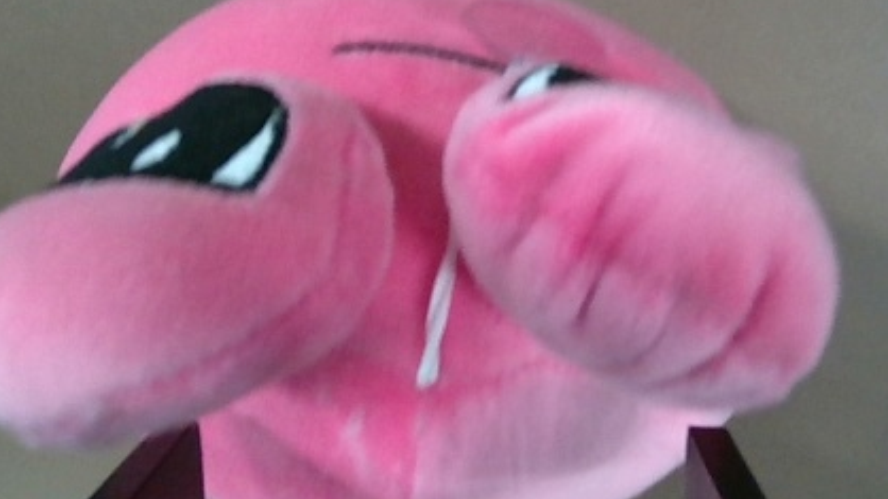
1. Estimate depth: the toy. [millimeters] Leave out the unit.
133
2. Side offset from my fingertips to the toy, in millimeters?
left by 2
